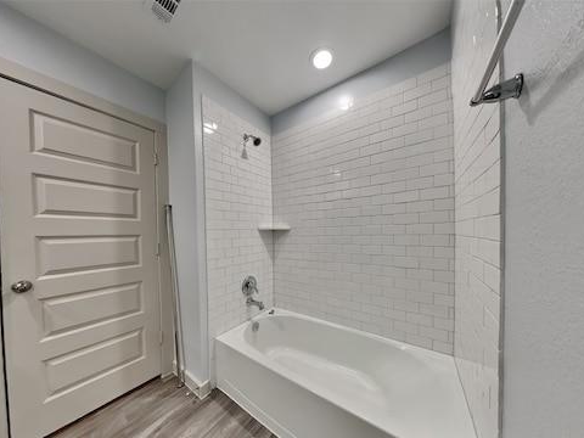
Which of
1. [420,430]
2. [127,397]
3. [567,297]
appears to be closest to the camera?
[567,297]

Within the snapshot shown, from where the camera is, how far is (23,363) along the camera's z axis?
3.53ft

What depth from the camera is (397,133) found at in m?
1.46

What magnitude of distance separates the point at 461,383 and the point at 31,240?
7.71 ft

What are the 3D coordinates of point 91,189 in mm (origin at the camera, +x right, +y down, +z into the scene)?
(-1244, -185, 1293)

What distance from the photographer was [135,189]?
4.91 ft

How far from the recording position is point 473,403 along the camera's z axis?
867 millimetres

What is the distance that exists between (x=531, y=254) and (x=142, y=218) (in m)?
1.90

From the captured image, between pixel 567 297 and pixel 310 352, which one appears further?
pixel 310 352

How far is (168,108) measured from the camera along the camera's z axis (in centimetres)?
165

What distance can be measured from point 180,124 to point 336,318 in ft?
6.20

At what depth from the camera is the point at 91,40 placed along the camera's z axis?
1259 mm

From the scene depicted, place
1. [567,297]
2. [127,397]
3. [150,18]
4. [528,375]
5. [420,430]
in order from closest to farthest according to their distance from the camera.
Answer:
[567,297] < [528,375] < [420,430] < [150,18] < [127,397]

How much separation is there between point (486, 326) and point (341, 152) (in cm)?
133

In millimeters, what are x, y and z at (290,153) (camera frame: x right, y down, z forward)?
(-29, -595, 1948)

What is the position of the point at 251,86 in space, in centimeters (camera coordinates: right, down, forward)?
(-34, -107, 172)

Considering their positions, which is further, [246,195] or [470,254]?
[246,195]

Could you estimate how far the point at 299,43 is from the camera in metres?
1.37

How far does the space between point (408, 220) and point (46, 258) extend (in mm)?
2136

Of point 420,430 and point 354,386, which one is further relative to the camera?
point 354,386

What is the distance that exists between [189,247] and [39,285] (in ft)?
2.47

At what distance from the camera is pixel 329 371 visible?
1612mm

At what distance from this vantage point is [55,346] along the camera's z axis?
3.82 feet
